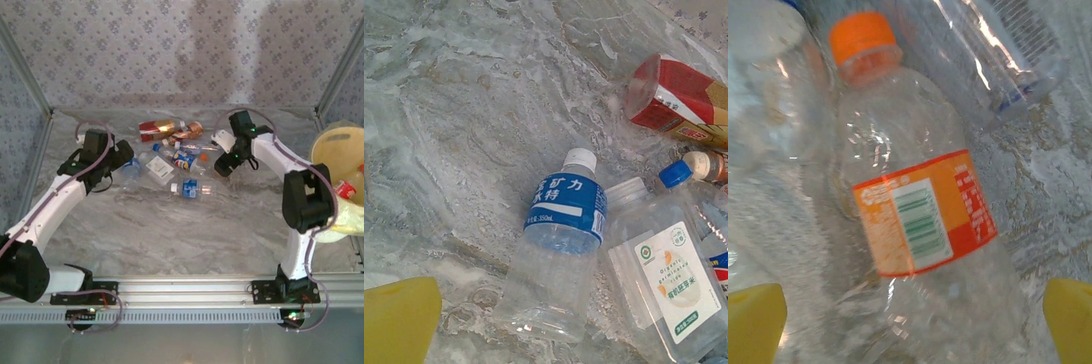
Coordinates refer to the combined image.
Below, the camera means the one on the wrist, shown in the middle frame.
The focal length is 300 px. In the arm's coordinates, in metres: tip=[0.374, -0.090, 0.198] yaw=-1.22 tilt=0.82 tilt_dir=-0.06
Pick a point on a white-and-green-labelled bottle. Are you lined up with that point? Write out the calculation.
White-and-green-labelled bottle: at (668, 284)
Spot straight below the gripper: (513, 281)
Gap right in the picture ≈ 0.134 m
Gap up in the picture ≈ -0.004 m
Picture right, in the arm's axes = (cos(yaw), sin(yaw)) = (cos(-1.22), sin(-1.22)) = (0.344, -0.939)
Picture up, in the arm's axes = (-sin(yaw), cos(yaw)) = (0.939, 0.344)
Move = gap right · picture right + gap up · picture up = 0.134 · (0.344, -0.939) + (-0.004) · (0.939, 0.344) = (0.042, -0.127) m
Goal = tip + move = (0.374, -0.090) + (0.042, -0.127) = (0.416, -0.217) m
Distance to move = √(0.042² + (-0.127)²) = 0.134 m
Lined up (within 0.02 m)? 0.134 ≥ 0.02, so no
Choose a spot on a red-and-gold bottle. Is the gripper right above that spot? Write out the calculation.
Red-and-gold bottle: at (691, 102)
Spot straight below the gripper: (513, 281)
Gap right in the picture ≈ 0.164 m
Gap up in the picture ≈ 0.168 m
Picture right, in the arm's axes = (cos(yaw), sin(yaw)) = (cos(-1.22), sin(-1.22)) = (0.344, -0.939)
Picture up, in the arm's axes = (-sin(yaw), cos(yaw)) = (0.939, 0.344)
Move = gap right · picture right + gap up · picture up = 0.164 · (0.344, -0.939) + 0.168 · (0.939, 0.344) = (0.214, -0.096) m
Goal = tip + move = (0.374, -0.090) + (0.214, -0.096) = (0.588, -0.186) m
Distance to move = √(0.214² + (-0.096)²) = 0.235 m
Lined up (within 0.02 m)? 0.235 ≥ 0.02, so no
